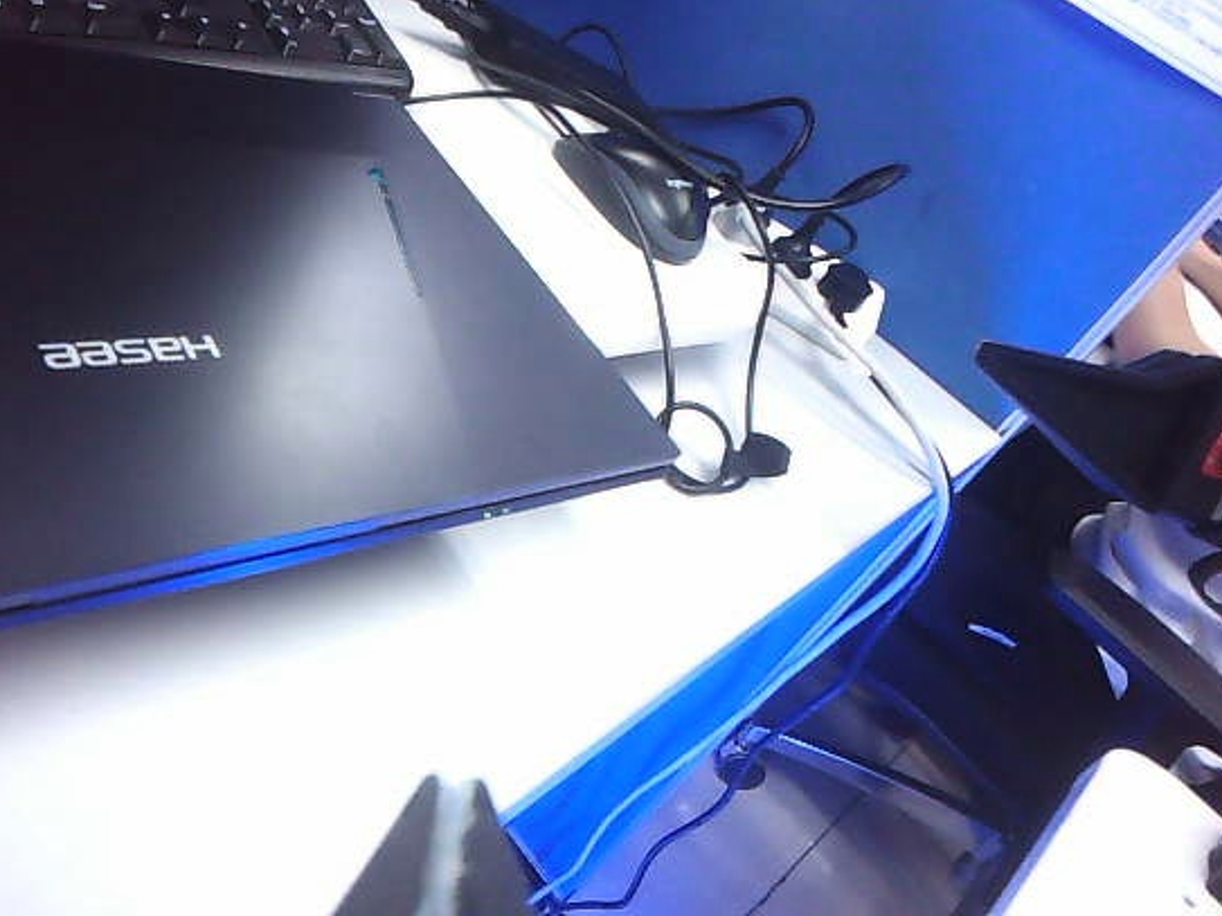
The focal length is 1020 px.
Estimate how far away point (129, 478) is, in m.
0.254
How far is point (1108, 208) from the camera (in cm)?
63.9
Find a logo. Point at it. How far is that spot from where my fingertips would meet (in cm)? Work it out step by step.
Where the fingertips would meet: at (452, 788), depth ≈ 9.5 cm
Logo: at (169, 347), depth ≈ 29.3 cm
Ahead = object depth - fingertip depth = 29.3 - 9.5 = 19.8 cm
Right of the fingertips ≈ -10.0 cm
Down from the fingertips ≈ -4.7 cm
Straight-line distance = sqrt(ahead^2 + right^2 + down^2) = sqrt(19.8^2 + (-10.0)^2 + (-4.7)^2) = 22.7 cm
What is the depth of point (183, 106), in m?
0.395
